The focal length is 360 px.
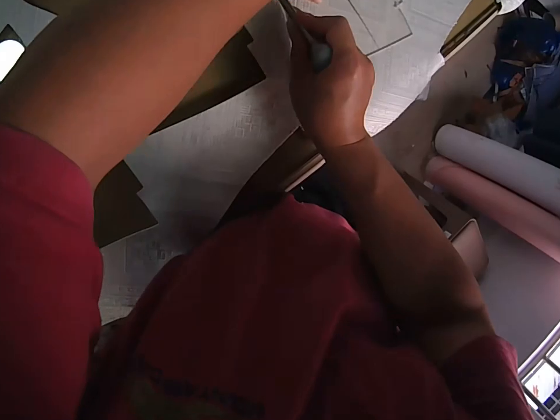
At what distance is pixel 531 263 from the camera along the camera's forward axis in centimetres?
133.9

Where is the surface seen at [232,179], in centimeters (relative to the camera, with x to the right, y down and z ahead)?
(-5.1, -3.3, 37.9)

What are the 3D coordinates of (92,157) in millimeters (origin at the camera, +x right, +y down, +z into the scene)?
(-76, -20, 130)

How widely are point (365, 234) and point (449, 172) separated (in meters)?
1.237

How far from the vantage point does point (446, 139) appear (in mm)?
1468

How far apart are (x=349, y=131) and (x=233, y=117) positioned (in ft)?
0.404

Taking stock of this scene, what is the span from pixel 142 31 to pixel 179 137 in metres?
0.231

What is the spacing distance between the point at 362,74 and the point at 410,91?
0.153 metres

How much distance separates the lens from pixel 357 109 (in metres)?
0.317

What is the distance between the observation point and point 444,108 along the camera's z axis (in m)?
1.514

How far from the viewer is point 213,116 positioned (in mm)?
359

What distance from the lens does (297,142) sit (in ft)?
1.474

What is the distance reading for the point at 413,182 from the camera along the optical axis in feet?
4.682

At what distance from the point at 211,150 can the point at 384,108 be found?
0.700 ft

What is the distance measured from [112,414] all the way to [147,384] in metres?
0.028

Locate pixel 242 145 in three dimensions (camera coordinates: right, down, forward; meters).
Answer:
(-0.040, -0.069, 0.375)

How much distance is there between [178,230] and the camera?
0.368 metres

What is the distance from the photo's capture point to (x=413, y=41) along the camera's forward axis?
38.5 cm
